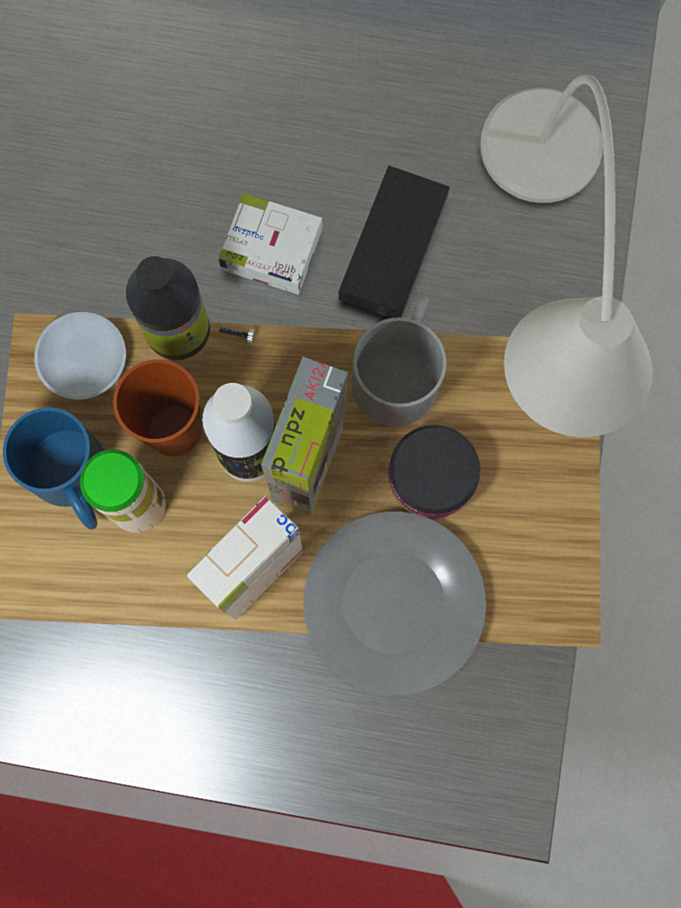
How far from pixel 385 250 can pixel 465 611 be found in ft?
1.171

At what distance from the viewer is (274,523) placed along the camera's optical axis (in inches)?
33.67

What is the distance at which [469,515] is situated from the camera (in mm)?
1026

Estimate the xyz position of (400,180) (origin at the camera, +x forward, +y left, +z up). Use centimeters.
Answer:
(107.1, -5.9, 27.2)

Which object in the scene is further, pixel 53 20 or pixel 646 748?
pixel 646 748

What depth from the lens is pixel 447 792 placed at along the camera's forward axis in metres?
0.974

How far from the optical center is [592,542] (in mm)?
1022

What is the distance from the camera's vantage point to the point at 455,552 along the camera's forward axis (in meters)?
1.006

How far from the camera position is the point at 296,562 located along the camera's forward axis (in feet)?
3.330

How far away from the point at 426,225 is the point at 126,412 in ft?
1.144

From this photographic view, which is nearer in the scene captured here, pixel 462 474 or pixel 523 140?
pixel 462 474

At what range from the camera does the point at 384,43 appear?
1.129m

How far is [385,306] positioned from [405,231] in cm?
8.0

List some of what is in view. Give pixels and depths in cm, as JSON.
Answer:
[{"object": "bottle", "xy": [168, 308], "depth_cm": 94.1}, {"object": "can", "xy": [122, 490], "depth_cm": 89.1}]

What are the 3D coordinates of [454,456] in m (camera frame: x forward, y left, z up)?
(1.002, -0.106, -0.002)

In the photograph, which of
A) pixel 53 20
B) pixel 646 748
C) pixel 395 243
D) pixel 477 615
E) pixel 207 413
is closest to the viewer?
pixel 207 413

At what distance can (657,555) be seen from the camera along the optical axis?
180.6 centimetres

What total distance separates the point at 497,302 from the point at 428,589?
0.293 m
